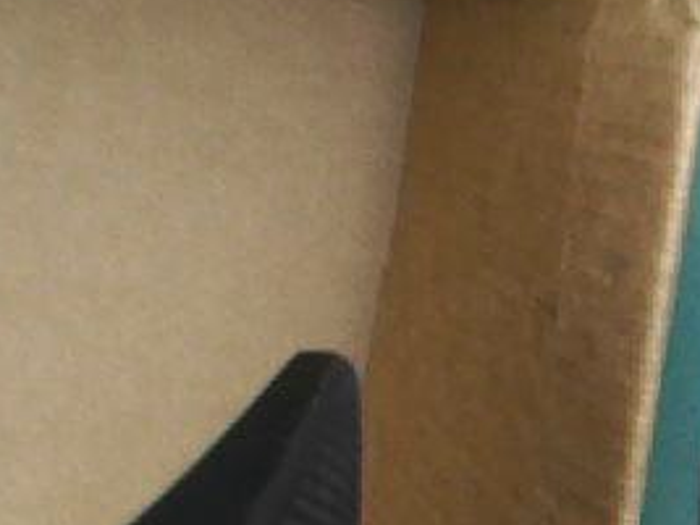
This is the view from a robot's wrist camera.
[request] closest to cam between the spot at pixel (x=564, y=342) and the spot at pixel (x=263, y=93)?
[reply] the spot at pixel (x=564, y=342)
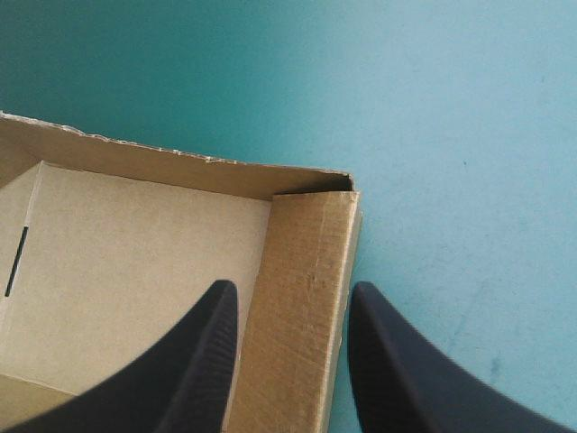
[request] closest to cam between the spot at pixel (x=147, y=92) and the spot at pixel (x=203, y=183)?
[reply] the spot at pixel (x=203, y=183)
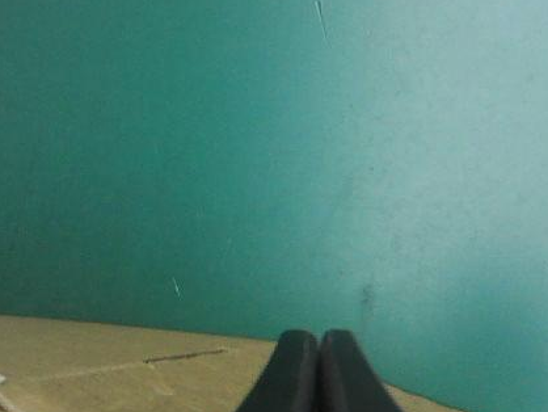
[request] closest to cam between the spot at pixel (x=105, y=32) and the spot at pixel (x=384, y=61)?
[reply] the spot at pixel (x=384, y=61)
